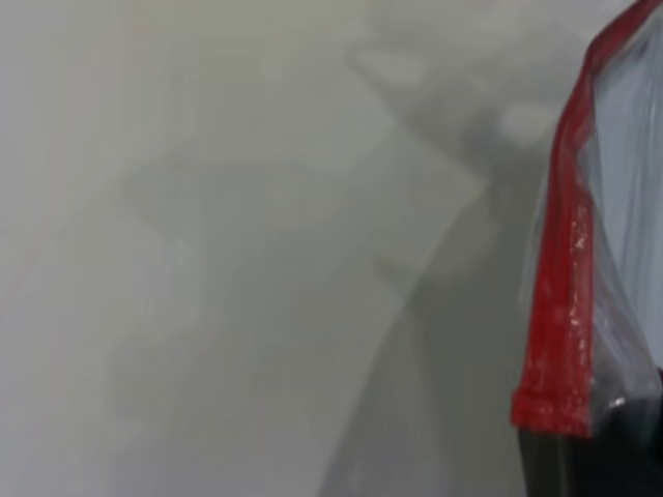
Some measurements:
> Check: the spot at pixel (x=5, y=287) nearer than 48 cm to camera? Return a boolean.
true
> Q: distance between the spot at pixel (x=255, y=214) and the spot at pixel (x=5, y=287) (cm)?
10.1
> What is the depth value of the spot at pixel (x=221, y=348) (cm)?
24.6
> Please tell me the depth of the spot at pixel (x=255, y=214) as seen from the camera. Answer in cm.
27.7
